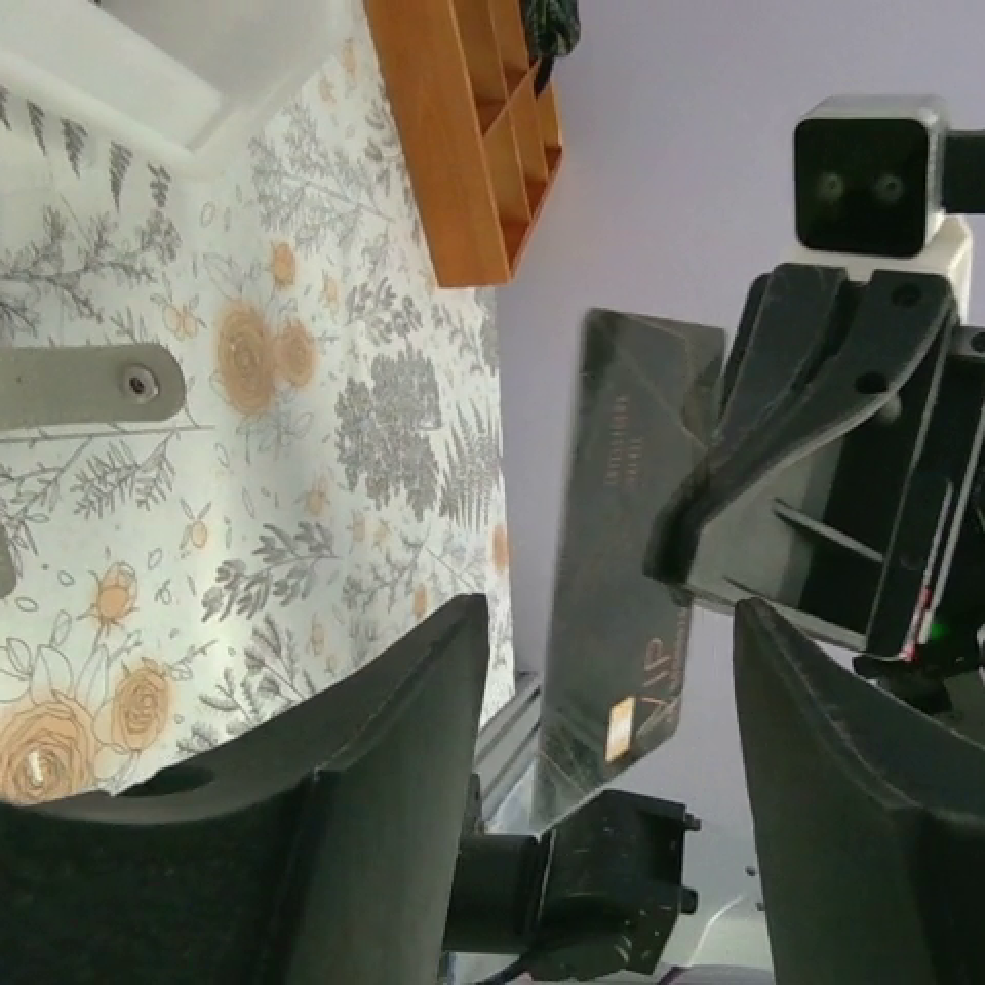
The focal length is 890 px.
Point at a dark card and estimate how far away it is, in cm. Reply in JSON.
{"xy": [653, 358], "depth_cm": 15.7}
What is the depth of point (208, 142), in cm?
26.8
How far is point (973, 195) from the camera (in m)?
0.255
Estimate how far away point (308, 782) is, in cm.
7.3
